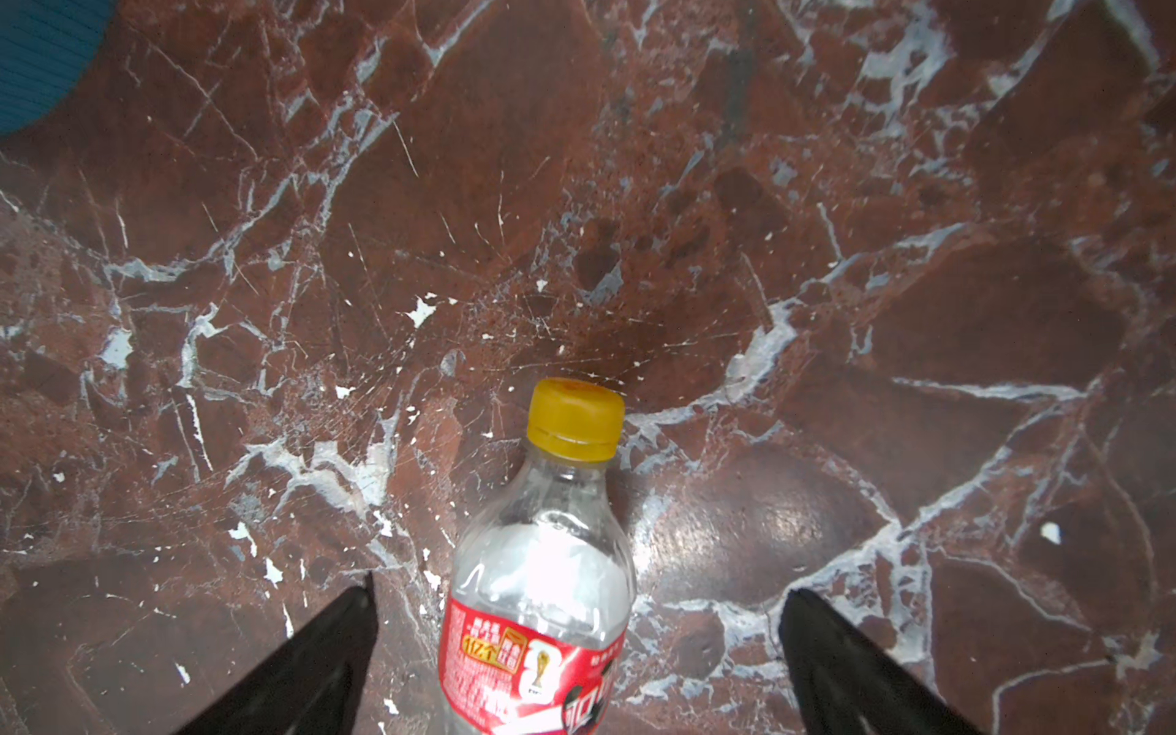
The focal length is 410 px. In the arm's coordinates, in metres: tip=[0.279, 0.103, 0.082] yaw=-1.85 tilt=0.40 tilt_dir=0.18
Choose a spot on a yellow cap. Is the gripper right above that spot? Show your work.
Yellow cap: pixel (577, 411)
Where the gripper would land: (587, 535)
Gap right in the image: about -0.003 m
Gap up in the image: about 0.036 m
Image right, in the arm's axes = (cos(yaw), sin(yaw)) = (cos(-1.85), sin(-1.85)) = (-0.276, -0.961)
Image up, in the arm's axes = (-sin(yaw), cos(yaw)) = (0.961, -0.276)
Move = gap right * image right + gap up * image up = -0.003 * (-0.276, -0.961) + 0.036 * (0.961, -0.276) = (0.035, -0.007) m
Goal = tip + move = (0.279, 0.103) + (0.035, -0.007) = (0.314, 0.096) m
Distance to move = sqrt(0.035^2 + (-0.007)^2) = 0.036 m
Lined up (within 0.02 m)? 0.036 >= 0.02, so no
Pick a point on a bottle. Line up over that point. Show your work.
Bottle: pixel (545, 580)
Where the gripper would land: (587, 535)
Gap right in the image: about -0.012 m
Gap up in the image: about -0.012 m
Image right, in the arm's axes = (cos(yaw), sin(yaw)) = (cos(-1.85), sin(-1.85)) = (-0.276, -0.961)
Image up, in the arm's axes = (-sin(yaw), cos(yaw)) = (0.961, -0.276)
Move = gap right * image right + gap up * image up = -0.012 * (-0.276, -0.961) + (-0.012) * (0.961, -0.276) = (-0.008, 0.015) m
Goal = tip + move = (0.279, 0.103) + (-0.008, 0.015) = (0.271, 0.118) m
Distance to move = sqrt((-0.008)^2 + 0.015^2) = 0.017 m
Lined up before the move (within 0.02 m)? 0.017 < 0.02, so yes
